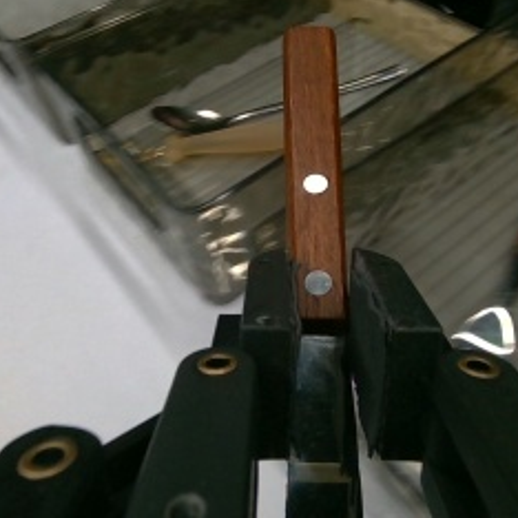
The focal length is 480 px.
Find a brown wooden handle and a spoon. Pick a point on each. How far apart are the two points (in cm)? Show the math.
Brown wooden handle: pixel (313, 142), depth ≈ 11.3 cm
Spoon: pixel (246, 114), depth ≈ 33.2 cm
Difference across the image ≈ 7.6 cm
Depth difference = 33.2 - 11.3 = 21.9 cm
Distance = √(difference across the image² + depth difference²) = √(7.6² + 21.9²) = 23.2 cm
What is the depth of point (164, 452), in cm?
5.4
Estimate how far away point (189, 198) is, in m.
0.29
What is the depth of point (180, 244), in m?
0.22
